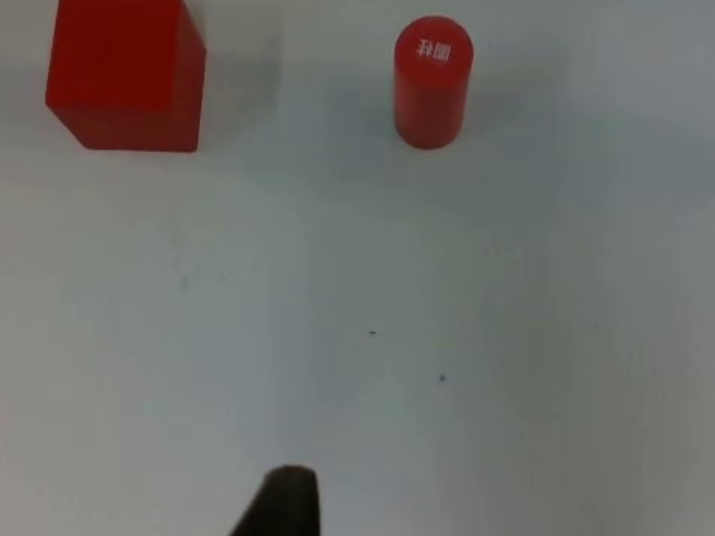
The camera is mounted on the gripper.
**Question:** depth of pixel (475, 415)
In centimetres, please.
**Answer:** 35.9 cm

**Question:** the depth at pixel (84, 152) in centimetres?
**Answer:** 40.0 cm

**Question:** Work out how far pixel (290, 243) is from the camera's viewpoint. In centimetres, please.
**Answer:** 38.3 cm

